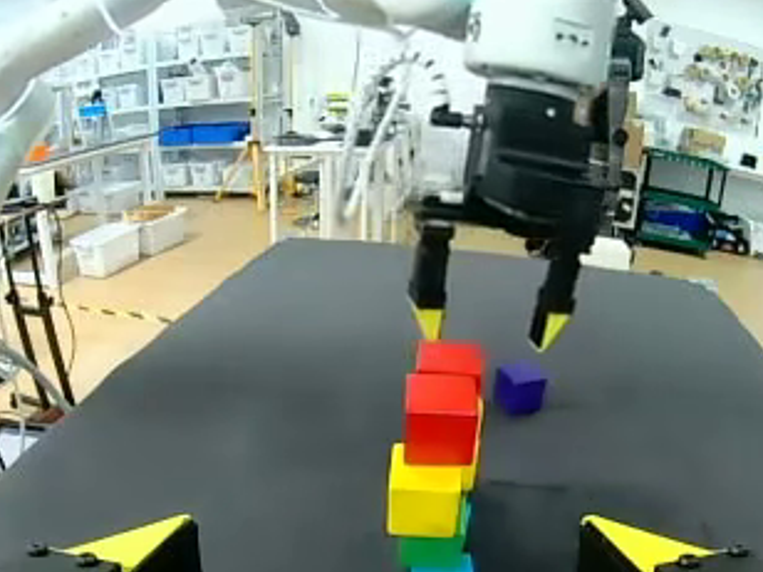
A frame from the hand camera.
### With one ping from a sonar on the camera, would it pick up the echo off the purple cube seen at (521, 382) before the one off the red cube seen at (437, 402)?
no

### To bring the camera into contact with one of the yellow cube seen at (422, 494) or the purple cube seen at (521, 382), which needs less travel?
the yellow cube

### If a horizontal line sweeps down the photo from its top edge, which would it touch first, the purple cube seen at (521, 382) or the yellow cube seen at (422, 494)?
the purple cube

